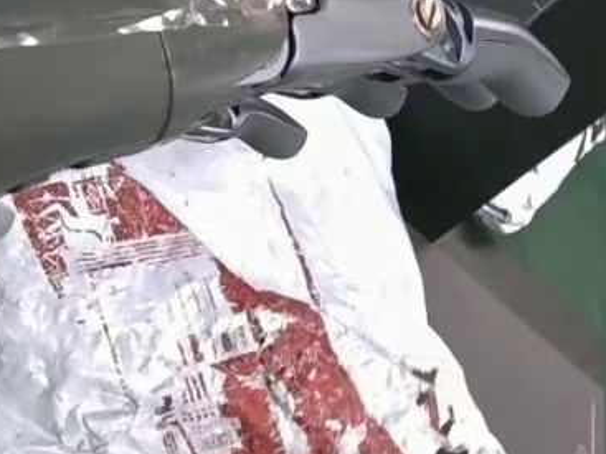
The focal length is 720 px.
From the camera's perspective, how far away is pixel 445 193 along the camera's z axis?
344mm

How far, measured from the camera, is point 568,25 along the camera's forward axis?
0.910 ft

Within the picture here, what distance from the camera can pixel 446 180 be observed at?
339 millimetres

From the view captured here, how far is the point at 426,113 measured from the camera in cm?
32.1

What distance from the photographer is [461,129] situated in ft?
1.050

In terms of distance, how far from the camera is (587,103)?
0.292 m
